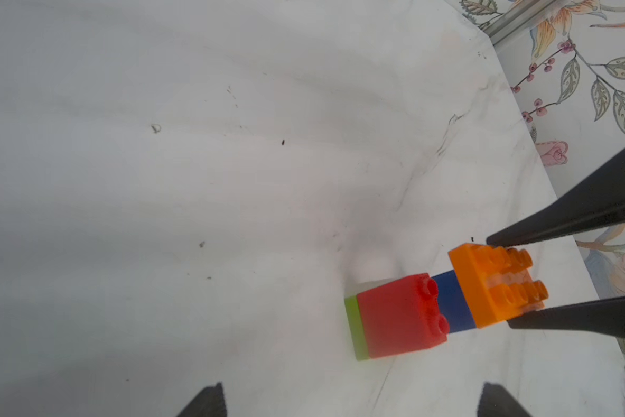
If the green brick at (356, 329) tows the orange lego brick at (501, 292) behind it, which way is the pair heading in the image, right or left?
Left
Going straight to the orange lego brick at (501, 292) from the green brick at (356, 329), does the wrist move toward the image's left or right side?
Right
